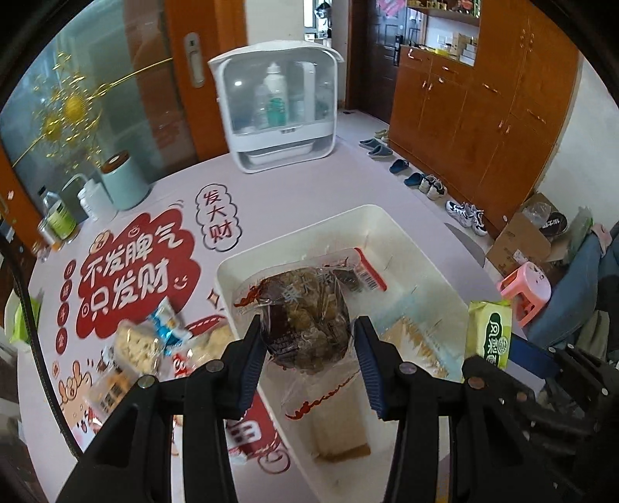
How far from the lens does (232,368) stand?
0.259ft

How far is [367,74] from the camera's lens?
2248 millimetres

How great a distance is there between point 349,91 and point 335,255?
3154 millimetres

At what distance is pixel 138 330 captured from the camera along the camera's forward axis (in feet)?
0.892

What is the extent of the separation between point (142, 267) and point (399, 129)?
7.129 feet

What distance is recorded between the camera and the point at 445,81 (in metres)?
1.114

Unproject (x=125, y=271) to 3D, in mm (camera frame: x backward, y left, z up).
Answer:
(-374, 366, -18)

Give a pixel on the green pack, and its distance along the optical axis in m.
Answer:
(489, 332), 0.114 m

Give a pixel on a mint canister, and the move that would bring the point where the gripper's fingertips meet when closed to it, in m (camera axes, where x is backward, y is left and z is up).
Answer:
(122,180), offset (-0.290, 0.450, 0.234)

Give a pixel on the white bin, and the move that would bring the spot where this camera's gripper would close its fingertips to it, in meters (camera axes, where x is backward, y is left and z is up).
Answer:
(294,239), offset (-0.178, 0.017, 0.064)

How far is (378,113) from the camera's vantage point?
8.120 ft

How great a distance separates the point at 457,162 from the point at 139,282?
76.40 inches

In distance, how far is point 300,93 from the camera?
417 mm

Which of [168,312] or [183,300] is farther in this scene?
[183,300]

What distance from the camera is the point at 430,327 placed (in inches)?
11.41

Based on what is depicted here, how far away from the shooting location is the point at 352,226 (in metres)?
0.347

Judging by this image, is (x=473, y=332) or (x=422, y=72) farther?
(x=422, y=72)

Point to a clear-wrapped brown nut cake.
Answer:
(305, 324)

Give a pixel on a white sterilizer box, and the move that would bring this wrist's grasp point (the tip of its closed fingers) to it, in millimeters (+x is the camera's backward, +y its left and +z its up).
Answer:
[278,116], offset (-326, 64, 359)

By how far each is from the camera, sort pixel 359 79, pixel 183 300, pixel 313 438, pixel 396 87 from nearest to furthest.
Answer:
pixel 313 438 → pixel 183 300 → pixel 396 87 → pixel 359 79

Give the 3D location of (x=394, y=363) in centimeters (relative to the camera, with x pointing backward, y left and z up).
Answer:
(-8.0, -3.3, -3.8)

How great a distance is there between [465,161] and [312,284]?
184.2 cm
